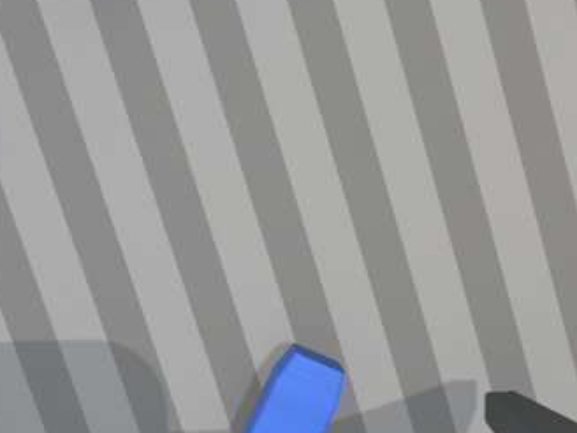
If I'm looking through this camera, how far away is the plug seen at column 285, row 425?
Answer:
117 millimetres
How far from the plug seen at column 285, row 425 is pixel column 211, row 148?
Answer:
54 millimetres
From this vantage point, how far off is pixel column 211, row 148?
Answer:
113 millimetres
What's the spatial distance between pixel column 197, row 314 and pixel column 424, row 243?
Answer:
47 millimetres
camera to pixel column 572, row 67 distance pls
Answer:
120 millimetres
What depth would a depth sensor at the camera report for pixel column 424, row 243?
Answer:
122 millimetres
Estimate the camera's range to pixel column 83, row 308.
Answer:
115 millimetres
Work out how far pixel column 81, row 328 is from the camera's viewpoint.
Answer:
116 millimetres
